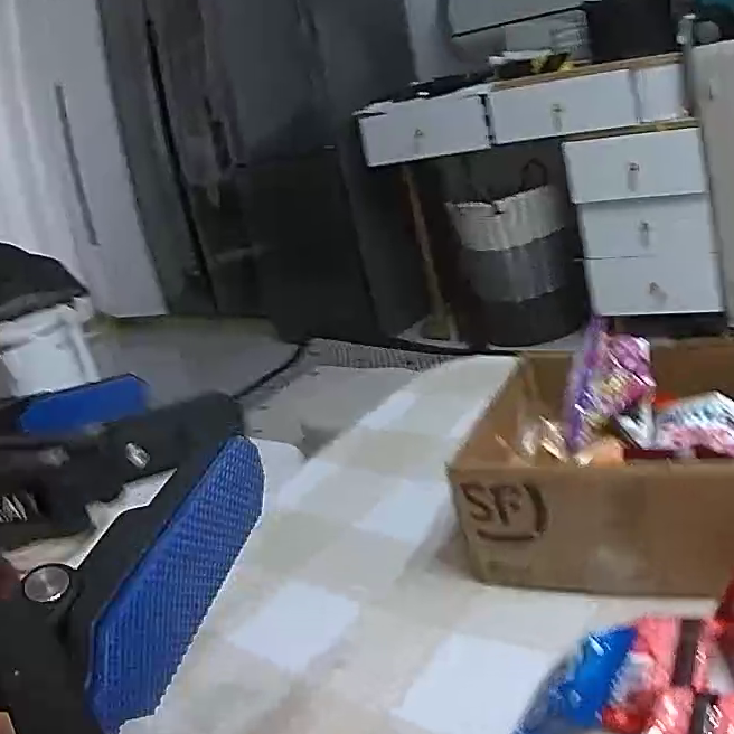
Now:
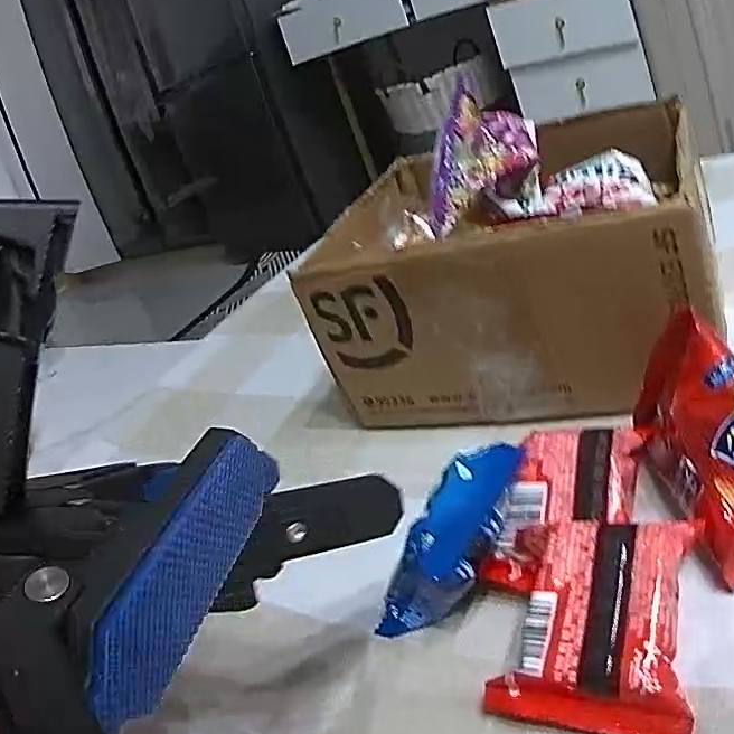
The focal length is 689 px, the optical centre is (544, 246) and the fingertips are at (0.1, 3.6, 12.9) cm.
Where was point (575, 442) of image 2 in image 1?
[675, 629]
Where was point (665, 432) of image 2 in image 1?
out of view
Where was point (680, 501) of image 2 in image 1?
out of view
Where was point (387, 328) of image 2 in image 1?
[526, 518]
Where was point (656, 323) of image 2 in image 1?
out of view
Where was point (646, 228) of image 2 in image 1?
out of view
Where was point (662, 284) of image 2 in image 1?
out of view
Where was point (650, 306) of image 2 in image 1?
out of view
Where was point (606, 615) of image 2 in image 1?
out of view
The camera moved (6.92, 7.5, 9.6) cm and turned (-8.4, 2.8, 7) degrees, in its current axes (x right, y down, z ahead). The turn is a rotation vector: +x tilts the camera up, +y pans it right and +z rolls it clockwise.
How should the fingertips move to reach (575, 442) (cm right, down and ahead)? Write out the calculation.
Match in image 1: (675, 629)
Lens distortion: too large to triangulate
Depth ≈ 29.1 cm
Right of the camera ≈ 1.4 cm
Down from the camera ≈ 8.5 cm
From the fingertips = (right, down, depth) - fingertips = (1.4, 8.5, 29.1) - (0.1, 3.6, 12.9) = (1.3, 4.9, 16.2) cm
If I closed now, would that point be between the fingertips? no
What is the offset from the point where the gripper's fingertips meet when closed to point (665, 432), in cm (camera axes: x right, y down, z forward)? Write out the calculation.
Match in image 1: out of view, so can't triangulate
Depth ≈ 29.1 cm
Right of the camera ≈ 5.3 cm
Down from the camera ≈ 8.1 cm
From the fingertips = (right, down, depth) - fingertips = (5.3, 8.1, 29.1) - (0.1, 3.6, 12.9) = (5.2, 4.5, 16.2) cm
If I closed now, would that point be between the fingertips? no
